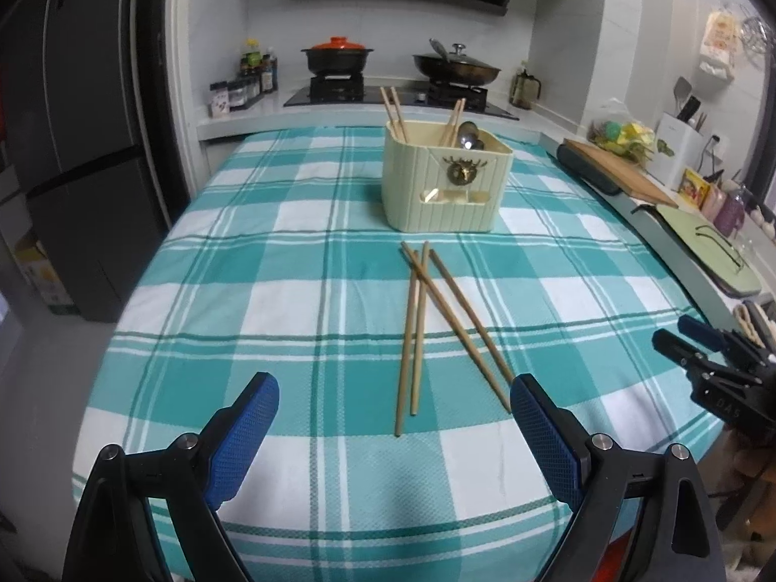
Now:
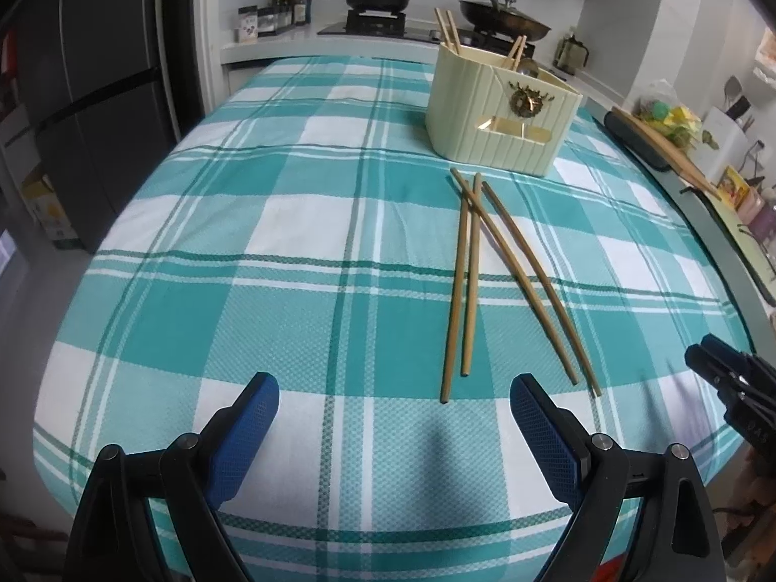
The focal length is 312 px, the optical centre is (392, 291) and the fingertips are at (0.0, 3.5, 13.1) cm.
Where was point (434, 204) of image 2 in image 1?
[388, 278]
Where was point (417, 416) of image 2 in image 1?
[378, 447]
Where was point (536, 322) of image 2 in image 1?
[474, 366]
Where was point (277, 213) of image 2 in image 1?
[261, 298]
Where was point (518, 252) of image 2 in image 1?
[459, 310]
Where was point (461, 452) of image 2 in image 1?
[414, 471]
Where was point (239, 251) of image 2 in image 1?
[235, 332]
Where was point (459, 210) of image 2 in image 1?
[409, 279]
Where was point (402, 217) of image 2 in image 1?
[361, 292]
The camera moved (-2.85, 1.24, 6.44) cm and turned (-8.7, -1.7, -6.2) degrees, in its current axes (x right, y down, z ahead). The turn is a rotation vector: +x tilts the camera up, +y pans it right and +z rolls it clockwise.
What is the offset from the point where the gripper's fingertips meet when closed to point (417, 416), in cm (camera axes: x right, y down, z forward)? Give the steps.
In image 1: (378, 447)
Lens distortion: too large to triangulate
Depth by eye ~ 16.1 cm
Right of the camera ~ 1.4 cm
Down from the camera ~ 6.9 cm
From the fingertips = (right, down, depth) - fingertips = (1.4, 6.9, 16.1) - (0.0, 3.5, 13.1) = (1.4, 3.4, 3.0) cm
Would closing now pinch that exact spot? no
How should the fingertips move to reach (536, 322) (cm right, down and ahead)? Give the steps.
In image 1: (474, 366)
Lens distortion: too large to triangulate
Depth by eye ~ 21.0 cm
Right of the camera ~ 10.6 cm
Down from the camera ~ 2.2 cm
From the fingertips = (right, down, depth) - fingertips = (10.6, 2.2, 21.0) - (0.0, 3.5, 13.1) = (10.6, -1.3, 7.9) cm
Would closing now pinch that exact spot? no
